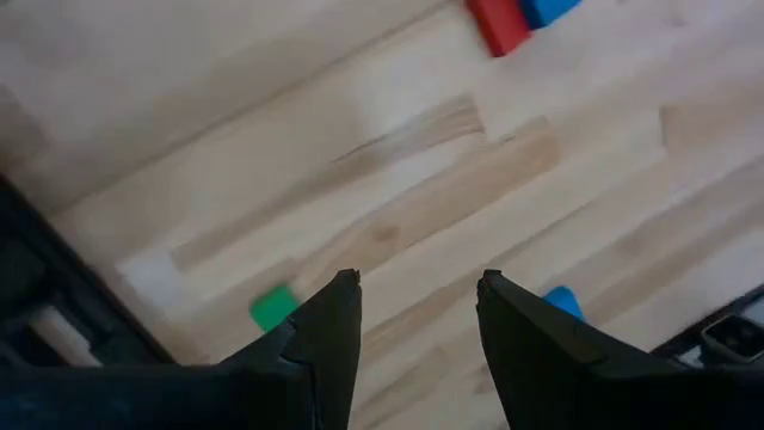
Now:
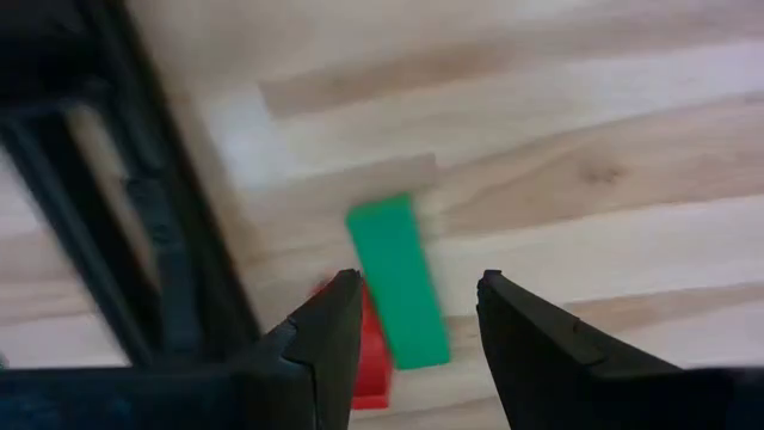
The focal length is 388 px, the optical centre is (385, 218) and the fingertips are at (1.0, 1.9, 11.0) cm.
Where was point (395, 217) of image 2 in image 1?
[281, 300]
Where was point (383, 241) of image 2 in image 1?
[278, 318]
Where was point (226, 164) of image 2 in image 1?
[159, 309]
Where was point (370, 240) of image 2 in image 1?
[269, 320]
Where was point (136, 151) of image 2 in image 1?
[92, 326]
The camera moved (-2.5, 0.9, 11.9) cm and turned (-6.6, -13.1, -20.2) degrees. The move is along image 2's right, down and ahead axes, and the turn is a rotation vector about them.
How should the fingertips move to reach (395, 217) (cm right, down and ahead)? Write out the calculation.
Same point in image 1: (281, 300)
Lens distortion: small
With the camera's turn undone = (281, 300) rotated by (6.6, 13.1, 20.2) degrees = (358, 229)
Disparity in x = 358 - 395 = -37 px
Pixels from centre = 358 - 385 = -27 px
Depth = (focal length * move right - pixels from centre * move ahead) / disparity = (388 * (-2.5) - (-27) * 11.9) / (-37) = (-970 - (-321.3)) / (-37) = -648.7 / (-37) = 17.5 cm
Right of the camera = (x - centre x) * depth / focal length = (395 - 385) * 17.5 / 388 = 0.5 cm
Down from the camera = (y - centre y) * depth / focal length = (217 - 218) * 17.5 / 388 = 0.0 cm
From the fingertips = (right, down, depth) - fingertips = (0.5, 0.0, 17.5) - (1.0, 1.9, 11.0) = (-0.5, -1.9, 6.5) cm
If I closed now, would that point be between the fingertips? no
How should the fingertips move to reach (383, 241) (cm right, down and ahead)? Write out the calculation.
Same point in image 1: (278, 318)
Lens distortion: small
With the camera's turn undone = (278, 318) rotated by (6.6, 13.1, 20.2) degrees = (350, 244)
Disparity in x = 350 - 383 = -33 px
Pixels from centre = 350 - 385 = -35 px
Depth = (focal length * move right - pixels from centre * move ahead) / disparity = (388 * (-2.5) - (-35) * 11.9) / (-33) = (-970 - (-416.5)) / (-33) = -553.5 / (-33) = 16.8 cm
Right of the camera = (x - centre x) * depth / focal length = (383 - 385) * 16.8 / 388 = -0.1 cm
Down from the camera = (y - centre y) * depth / focal length = (241 - 218) * 16.8 / 388 = 1.0 cm
From the fingertips = (right, down, depth) - fingertips = (-0.1, 1.0, 16.8) - (1.0, 1.9, 11.0) = (-1.1, -0.9, 5.8) cm
If I closed now, would that point be between the fingertips? no
